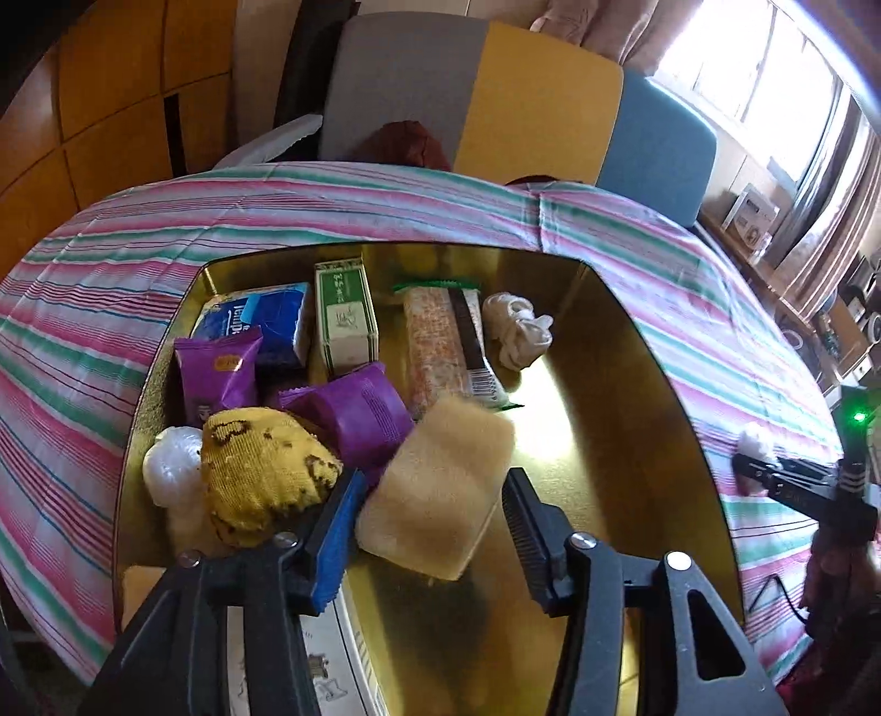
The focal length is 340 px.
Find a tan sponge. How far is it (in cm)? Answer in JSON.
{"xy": [441, 485], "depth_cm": 10.7}
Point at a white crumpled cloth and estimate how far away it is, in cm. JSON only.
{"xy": [518, 331], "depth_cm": 20.0}
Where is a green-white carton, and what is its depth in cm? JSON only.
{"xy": [344, 314], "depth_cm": 17.4}
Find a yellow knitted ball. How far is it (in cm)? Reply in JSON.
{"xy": [259, 468], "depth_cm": 9.3}
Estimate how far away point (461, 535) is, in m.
0.100
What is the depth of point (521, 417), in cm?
20.4
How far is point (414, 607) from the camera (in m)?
0.135
